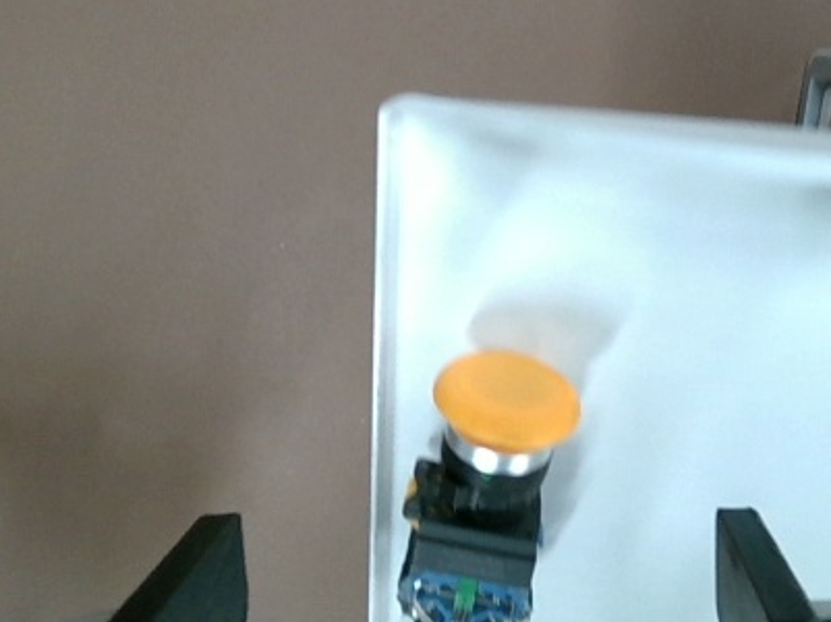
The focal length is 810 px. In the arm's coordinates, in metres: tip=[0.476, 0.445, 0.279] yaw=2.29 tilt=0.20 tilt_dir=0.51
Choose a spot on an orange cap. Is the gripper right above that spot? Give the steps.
Orange cap: pixel (502, 401)
Spot straight below the gripper: (496, 414)
Offset right in the image ≈ 0.001 m
Offset up in the image ≈ 0.000 m
Image right, in the arm's axes = (cos(yaw), sin(yaw)) = (cos(2.29), sin(2.29)) = (-0.659, 0.752)
Image up, in the arm's axes = (-sin(yaw), cos(yaw)) = (-0.752, -0.659)
Move = offset right × image right + offset up × image up = 0.001 × (-0.659, 0.752) + 0.000 × (-0.752, -0.659) = (-0.001, 0.001) m
New position = tip + move = (0.476, 0.445) + (-0.001, 0.001) = (0.475, 0.446) m
Length of the move = √((-0.001)² + 0.001²) = 0.001 m
Lined up (within 0.02 m)? 0.001 < 0.02, so yes
